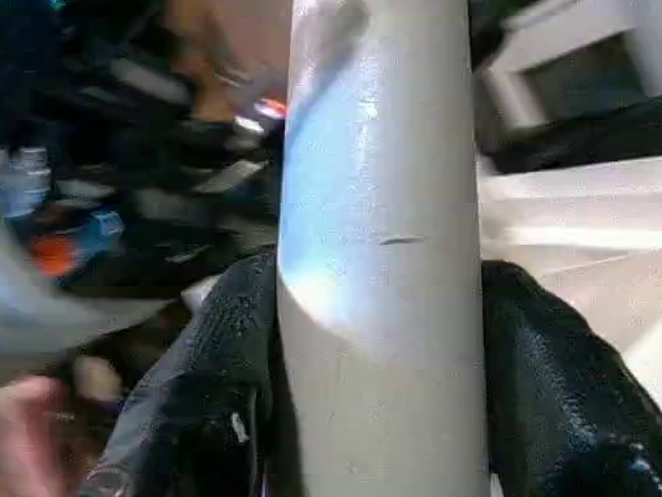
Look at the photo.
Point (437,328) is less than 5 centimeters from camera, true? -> No.
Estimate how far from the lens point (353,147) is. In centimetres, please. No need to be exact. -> 9
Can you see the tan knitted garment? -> No.
